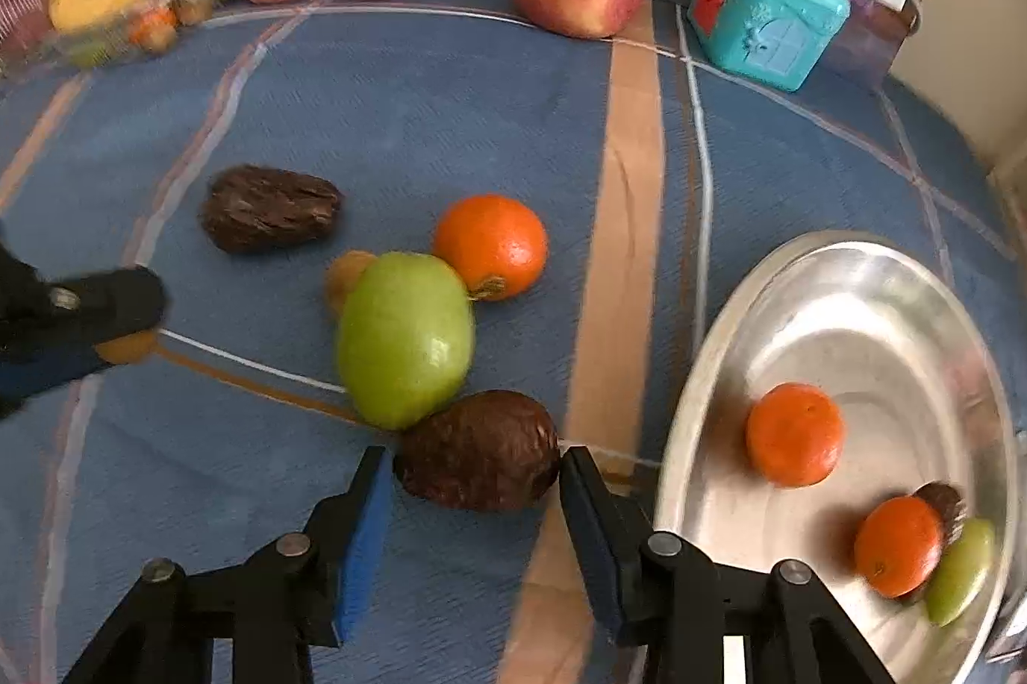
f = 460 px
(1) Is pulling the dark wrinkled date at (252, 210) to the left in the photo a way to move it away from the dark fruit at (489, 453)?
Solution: yes
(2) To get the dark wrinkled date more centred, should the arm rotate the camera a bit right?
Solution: no
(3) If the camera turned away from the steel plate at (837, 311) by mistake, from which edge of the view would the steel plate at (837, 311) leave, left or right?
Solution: right
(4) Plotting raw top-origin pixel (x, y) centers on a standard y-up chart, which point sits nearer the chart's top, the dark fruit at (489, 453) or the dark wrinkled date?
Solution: the dark fruit
